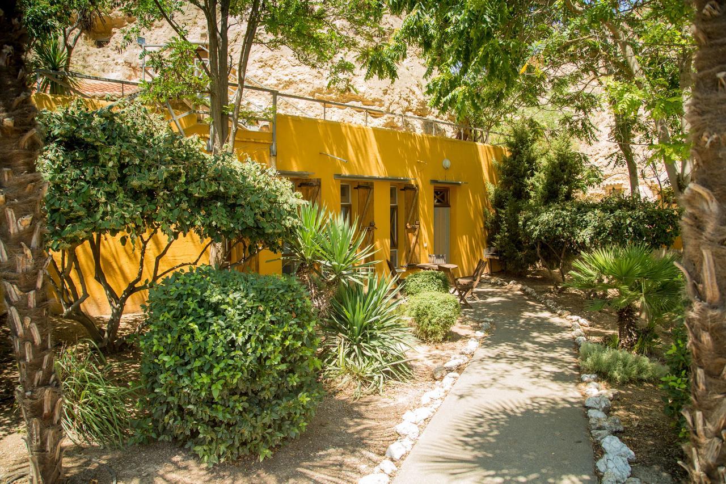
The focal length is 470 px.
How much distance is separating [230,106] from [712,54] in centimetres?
592

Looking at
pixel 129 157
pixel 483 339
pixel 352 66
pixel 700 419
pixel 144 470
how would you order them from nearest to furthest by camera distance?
pixel 700 419 → pixel 144 470 → pixel 129 157 → pixel 483 339 → pixel 352 66

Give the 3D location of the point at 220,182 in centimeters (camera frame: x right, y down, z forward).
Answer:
(-141, -59, 468)

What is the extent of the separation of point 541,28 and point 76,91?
27.3ft

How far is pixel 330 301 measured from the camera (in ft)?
18.8

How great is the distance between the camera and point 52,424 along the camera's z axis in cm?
309

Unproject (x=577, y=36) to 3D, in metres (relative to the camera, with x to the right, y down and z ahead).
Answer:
(4.54, -4.35, 9.99)

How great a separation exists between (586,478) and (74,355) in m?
4.41

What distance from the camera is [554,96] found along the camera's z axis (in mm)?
13000

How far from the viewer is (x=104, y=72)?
1881 centimetres

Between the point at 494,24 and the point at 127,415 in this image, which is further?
the point at 494,24

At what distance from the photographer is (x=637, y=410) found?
475 cm

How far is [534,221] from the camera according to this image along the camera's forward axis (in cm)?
1148

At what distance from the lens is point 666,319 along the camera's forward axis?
605 cm

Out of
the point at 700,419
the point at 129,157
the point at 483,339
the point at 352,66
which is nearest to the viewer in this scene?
the point at 700,419

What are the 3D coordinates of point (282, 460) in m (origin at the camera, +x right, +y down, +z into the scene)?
(-0.65, 1.76, 3.80)

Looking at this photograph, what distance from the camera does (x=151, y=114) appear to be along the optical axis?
5.13m

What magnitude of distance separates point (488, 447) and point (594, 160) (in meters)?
20.1

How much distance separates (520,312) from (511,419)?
5.35 meters

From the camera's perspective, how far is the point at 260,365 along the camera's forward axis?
3.67m

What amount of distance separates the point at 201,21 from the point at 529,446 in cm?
2018

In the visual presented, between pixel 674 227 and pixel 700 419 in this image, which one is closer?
pixel 700 419

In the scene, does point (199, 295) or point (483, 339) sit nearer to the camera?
point (199, 295)
